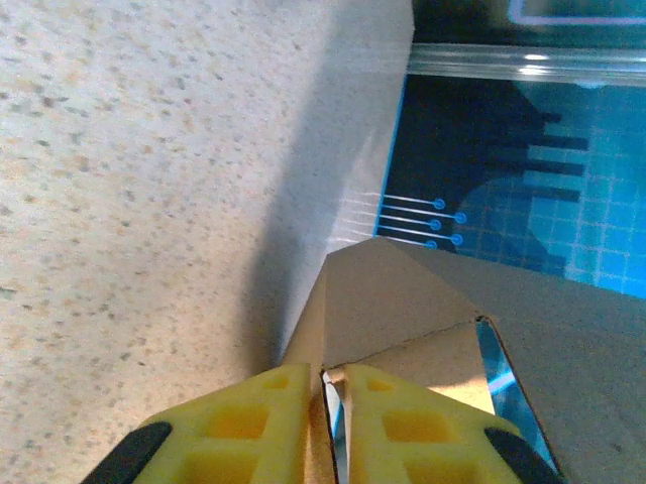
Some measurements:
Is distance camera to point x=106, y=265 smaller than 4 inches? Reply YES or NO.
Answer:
NO
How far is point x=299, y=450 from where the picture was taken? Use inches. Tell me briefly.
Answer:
2.6 inches, roughly.
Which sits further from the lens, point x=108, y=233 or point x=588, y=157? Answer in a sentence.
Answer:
I'd go with point x=588, y=157.
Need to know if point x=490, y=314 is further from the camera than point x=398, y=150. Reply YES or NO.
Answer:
NO
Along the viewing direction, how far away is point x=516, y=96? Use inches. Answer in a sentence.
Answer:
Point x=516, y=96 sits about 25.9 inches away.
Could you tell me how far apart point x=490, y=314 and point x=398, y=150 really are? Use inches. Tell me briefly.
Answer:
Around 24.5 inches.
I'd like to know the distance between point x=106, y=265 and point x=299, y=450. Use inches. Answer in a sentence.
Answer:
I get 4.3 inches.
